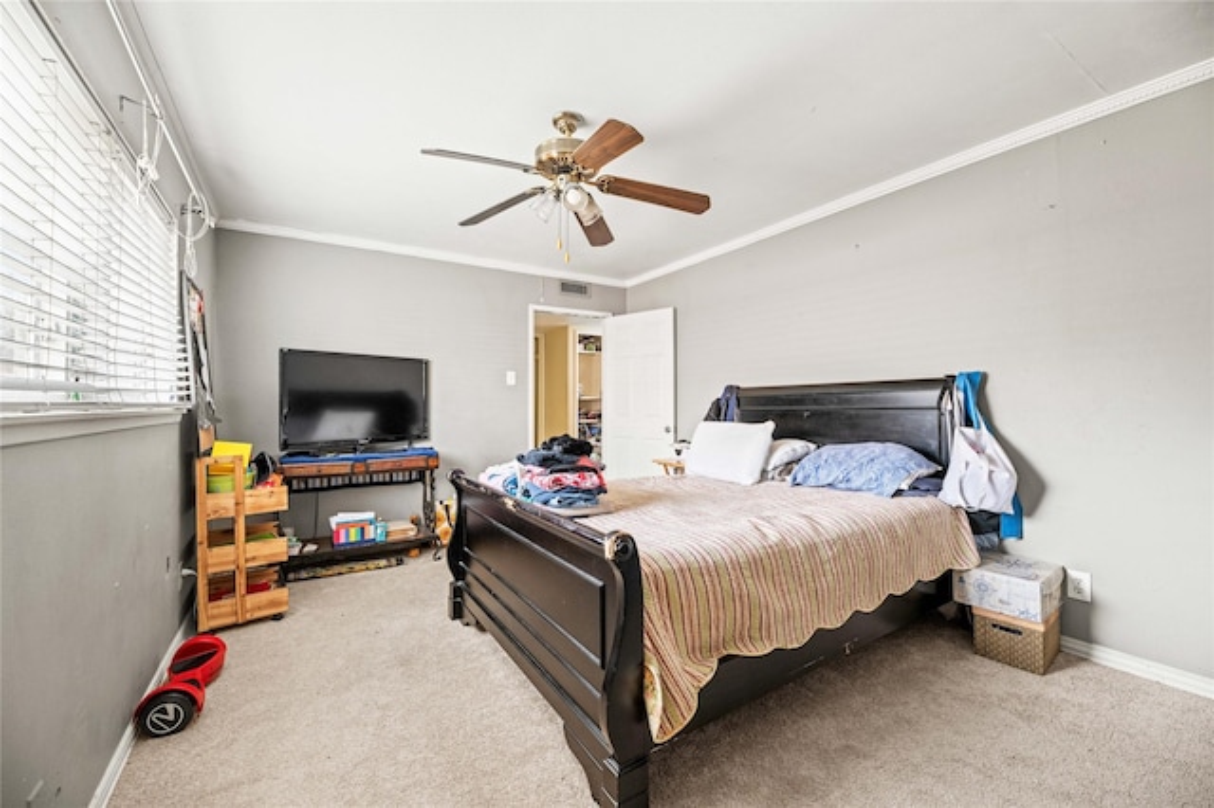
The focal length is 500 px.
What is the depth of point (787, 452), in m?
3.227
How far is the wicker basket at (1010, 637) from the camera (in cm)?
225.6
